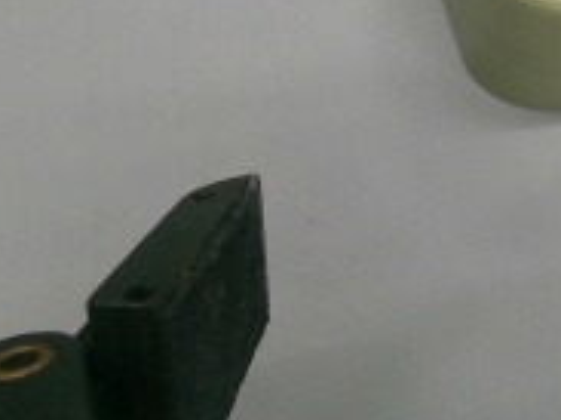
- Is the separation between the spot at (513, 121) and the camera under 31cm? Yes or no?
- yes
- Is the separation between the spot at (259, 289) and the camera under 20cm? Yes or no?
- yes
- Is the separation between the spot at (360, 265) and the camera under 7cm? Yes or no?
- no
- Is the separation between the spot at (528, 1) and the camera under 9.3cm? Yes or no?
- no
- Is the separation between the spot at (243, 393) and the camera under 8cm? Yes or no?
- no
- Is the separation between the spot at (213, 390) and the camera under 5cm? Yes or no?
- no
